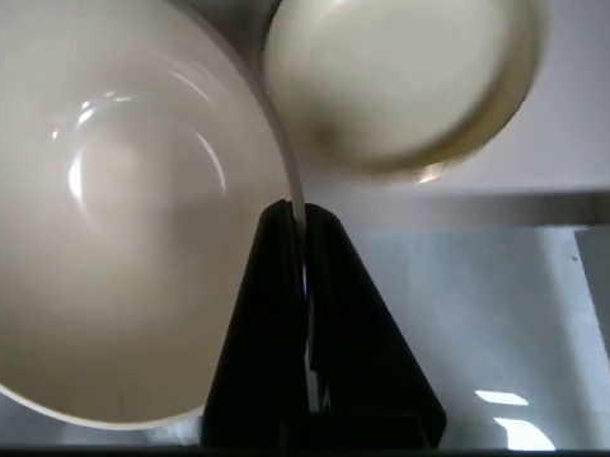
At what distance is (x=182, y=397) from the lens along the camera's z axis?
0.516ft

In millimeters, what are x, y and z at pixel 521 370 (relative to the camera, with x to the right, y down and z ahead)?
(295, 195, 602)

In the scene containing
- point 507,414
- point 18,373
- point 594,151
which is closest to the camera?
point 18,373

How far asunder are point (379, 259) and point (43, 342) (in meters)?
0.53

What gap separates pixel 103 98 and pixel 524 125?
0.725ft

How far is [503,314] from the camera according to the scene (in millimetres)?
613

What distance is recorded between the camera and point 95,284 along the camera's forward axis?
19.5 centimetres

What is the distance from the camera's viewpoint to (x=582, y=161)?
0.23 metres

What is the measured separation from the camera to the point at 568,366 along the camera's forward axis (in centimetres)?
59.2

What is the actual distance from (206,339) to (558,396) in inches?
23.20

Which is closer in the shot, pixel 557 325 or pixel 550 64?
pixel 550 64

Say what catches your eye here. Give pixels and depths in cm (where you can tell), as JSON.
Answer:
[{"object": "bowl", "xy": [79, 216], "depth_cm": 20.0}, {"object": "smaller cream dish", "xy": [397, 83]}]

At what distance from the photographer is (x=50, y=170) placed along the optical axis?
0.19m

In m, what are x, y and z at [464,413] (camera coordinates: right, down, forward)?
(0.222, 0.261, 0.609)

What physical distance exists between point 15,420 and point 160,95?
75.1 cm

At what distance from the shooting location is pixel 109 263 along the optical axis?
19.9 centimetres

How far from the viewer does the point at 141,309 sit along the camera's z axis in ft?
0.63
